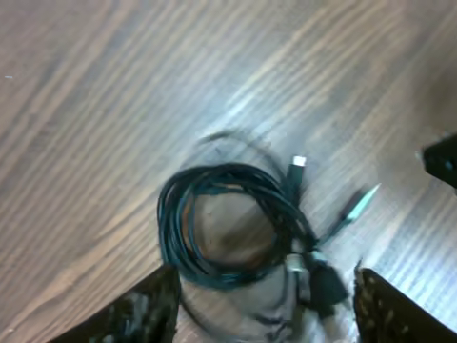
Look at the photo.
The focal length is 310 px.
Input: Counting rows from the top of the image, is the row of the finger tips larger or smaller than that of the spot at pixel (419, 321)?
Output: smaller
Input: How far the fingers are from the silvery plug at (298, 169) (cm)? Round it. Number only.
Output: 16
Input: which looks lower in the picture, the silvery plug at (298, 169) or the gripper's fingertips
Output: the gripper's fingertips
